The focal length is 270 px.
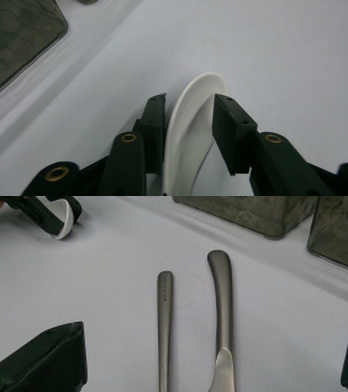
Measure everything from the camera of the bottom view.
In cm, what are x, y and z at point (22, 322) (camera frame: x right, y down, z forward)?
(-12.3, 2.3, 22.1)

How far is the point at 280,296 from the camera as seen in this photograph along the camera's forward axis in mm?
192

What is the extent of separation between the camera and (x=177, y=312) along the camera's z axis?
7.84 inches

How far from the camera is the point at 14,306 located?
0.779 feet

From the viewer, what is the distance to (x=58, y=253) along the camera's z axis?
0.287 meters

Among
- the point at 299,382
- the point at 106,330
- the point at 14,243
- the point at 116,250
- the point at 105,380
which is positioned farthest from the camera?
the point at 14,243

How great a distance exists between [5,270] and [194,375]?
23.1cm

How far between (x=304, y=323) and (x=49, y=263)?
240 mm

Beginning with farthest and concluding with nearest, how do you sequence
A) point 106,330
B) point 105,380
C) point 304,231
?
point 304,231
point 106,330
point 105,380

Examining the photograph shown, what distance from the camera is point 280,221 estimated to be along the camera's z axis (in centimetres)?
23.0

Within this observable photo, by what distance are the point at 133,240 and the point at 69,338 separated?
8.38 inches

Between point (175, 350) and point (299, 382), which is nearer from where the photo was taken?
point (299, 382)

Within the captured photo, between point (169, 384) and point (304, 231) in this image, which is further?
point (304, 231)

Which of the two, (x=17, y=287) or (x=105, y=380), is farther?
(x=17, y=287)

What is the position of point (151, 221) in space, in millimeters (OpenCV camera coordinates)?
(-24, -79, 301)

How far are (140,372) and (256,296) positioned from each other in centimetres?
10.0

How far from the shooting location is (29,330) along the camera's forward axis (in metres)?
0.213

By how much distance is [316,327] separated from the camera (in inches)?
6.63

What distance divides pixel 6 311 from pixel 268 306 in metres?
0.216

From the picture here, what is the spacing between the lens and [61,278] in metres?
0.254

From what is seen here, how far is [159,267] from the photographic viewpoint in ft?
0.791

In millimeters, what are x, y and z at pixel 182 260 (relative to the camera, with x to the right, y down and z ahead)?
(8, -29, 242)

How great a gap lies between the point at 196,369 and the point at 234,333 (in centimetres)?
3.6
